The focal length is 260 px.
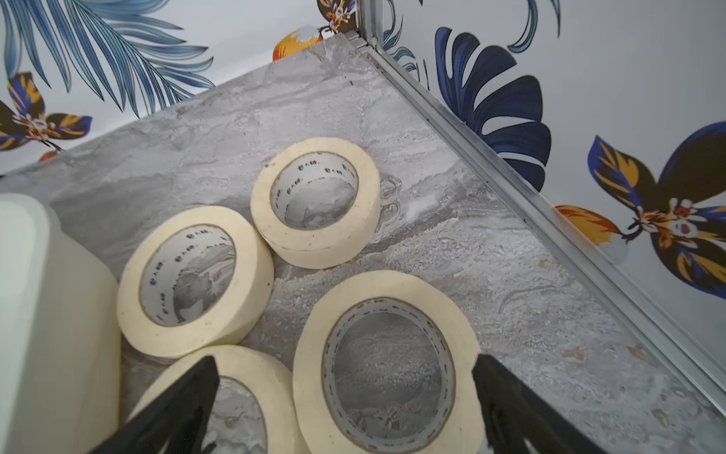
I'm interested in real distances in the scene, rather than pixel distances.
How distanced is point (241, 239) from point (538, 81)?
0.302 metres

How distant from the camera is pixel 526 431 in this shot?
0.244ft

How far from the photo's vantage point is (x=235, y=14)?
372mm

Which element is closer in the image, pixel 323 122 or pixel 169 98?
pixel 323 122

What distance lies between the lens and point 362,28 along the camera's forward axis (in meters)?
0.455

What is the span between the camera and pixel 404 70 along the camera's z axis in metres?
0.422

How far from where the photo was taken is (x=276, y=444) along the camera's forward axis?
0.149m

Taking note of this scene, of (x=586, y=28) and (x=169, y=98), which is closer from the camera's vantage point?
(x=586, y=28)

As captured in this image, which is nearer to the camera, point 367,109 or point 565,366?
point 565,366

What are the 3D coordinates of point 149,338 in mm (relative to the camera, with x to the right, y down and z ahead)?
(-154, 75, 182)

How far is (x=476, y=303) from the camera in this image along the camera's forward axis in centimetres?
21.1

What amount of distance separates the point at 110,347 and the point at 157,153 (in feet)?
0.779

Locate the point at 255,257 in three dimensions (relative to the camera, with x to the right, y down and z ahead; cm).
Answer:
(-8.6, 2.2, 20.4)

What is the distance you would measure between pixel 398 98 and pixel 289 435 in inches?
13.14

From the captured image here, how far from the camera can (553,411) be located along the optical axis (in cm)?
7.1

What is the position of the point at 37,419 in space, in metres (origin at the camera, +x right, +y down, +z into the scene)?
(-0.165, 0.091, 0.126)

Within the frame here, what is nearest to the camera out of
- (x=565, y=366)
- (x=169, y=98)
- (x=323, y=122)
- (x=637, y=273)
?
(x=565, y=366)

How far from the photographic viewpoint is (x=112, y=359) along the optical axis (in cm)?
19.3

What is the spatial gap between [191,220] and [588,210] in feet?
1.211

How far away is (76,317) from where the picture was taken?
167mm

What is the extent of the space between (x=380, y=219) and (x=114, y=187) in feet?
1.087

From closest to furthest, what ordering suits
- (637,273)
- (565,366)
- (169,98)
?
(565,366) → (637,273) → (169,98)

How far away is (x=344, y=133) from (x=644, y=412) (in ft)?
1.055
